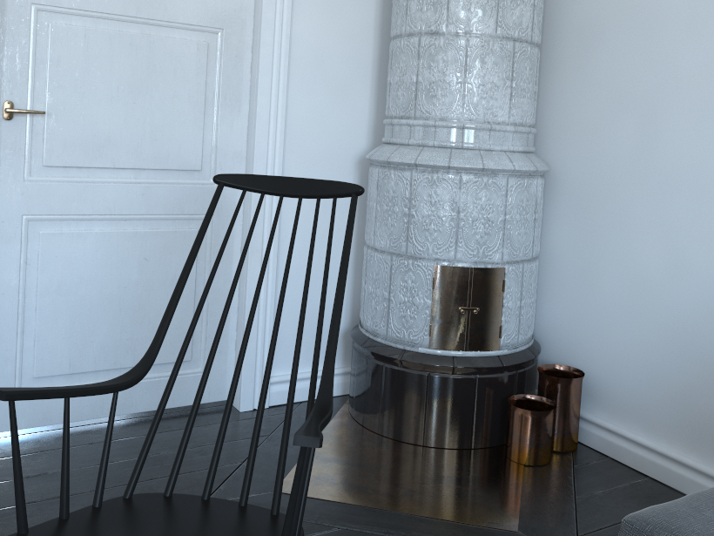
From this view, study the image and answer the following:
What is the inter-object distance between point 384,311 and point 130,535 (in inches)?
61.6

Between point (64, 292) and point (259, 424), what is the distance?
52.7 inches

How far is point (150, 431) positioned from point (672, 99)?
1.96 metres

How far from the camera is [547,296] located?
10.3 feet

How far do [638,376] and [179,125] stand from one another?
1912 millimetres

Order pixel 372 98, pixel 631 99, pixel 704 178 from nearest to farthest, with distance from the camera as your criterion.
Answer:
pixel 704 178
pixel 631 99
pixel 372 98

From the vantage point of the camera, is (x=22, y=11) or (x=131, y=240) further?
(x=131, y=240)

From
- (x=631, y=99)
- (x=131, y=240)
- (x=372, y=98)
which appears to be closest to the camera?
(x=631, y=99)

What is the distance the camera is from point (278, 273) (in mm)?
3142

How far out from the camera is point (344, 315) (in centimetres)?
334

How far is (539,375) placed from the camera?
9.61ft

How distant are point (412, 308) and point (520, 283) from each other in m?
0.42

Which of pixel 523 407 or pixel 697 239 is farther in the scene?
pixel 523 407

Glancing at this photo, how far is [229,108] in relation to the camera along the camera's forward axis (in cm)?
296

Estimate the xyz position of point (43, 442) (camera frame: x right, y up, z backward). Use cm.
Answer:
(-107, -59, -278)

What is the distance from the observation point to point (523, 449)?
2768mm

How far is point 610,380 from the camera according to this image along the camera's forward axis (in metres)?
2.88

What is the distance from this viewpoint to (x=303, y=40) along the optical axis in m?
3.00

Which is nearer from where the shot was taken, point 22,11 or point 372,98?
point 22,11

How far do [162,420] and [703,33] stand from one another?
238 centimetres

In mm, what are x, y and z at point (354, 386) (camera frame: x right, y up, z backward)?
(-7, -460, -3111)

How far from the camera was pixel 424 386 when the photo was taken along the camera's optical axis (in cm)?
286

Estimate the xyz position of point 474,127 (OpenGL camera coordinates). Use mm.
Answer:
(430, 509, -2742)
